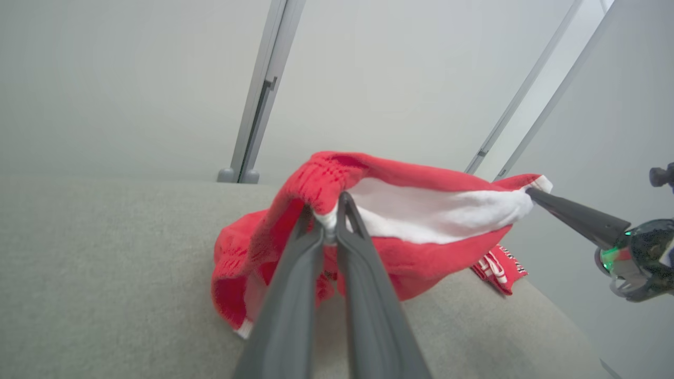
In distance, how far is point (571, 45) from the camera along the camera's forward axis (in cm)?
91.6

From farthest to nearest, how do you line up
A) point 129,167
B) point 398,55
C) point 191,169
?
1. point 398,55
2. point 191,169
3. point 129,167

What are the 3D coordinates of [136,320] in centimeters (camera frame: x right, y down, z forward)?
(-15.2, 10.6, 18.6)

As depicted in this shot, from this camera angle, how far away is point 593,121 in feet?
2.843

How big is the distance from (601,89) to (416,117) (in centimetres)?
63.9

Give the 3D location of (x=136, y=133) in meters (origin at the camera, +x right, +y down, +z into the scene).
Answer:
(-0.431, -0.099, 0.538)

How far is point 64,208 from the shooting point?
252 millimetres

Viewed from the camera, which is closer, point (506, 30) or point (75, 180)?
point (75, 180)

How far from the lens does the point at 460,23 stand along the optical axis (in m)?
0.783

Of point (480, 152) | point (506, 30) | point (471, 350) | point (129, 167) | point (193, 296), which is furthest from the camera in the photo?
point (480, 152)

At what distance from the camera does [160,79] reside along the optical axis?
1.678 feet

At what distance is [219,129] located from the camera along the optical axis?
620 mm

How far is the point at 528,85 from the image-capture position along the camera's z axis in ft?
3.397

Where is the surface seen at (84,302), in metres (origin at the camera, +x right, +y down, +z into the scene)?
(-0.190, 0.093, 0.182)

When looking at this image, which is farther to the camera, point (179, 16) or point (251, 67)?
point (251, 67)

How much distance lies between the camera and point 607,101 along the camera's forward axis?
83.5 centimetres

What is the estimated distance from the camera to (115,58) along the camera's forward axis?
0.460 metres

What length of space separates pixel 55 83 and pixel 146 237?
0.430m

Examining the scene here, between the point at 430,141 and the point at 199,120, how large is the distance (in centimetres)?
81.2

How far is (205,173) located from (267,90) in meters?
0.268

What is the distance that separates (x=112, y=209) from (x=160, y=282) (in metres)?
0.122

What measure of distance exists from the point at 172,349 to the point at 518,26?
1.246m
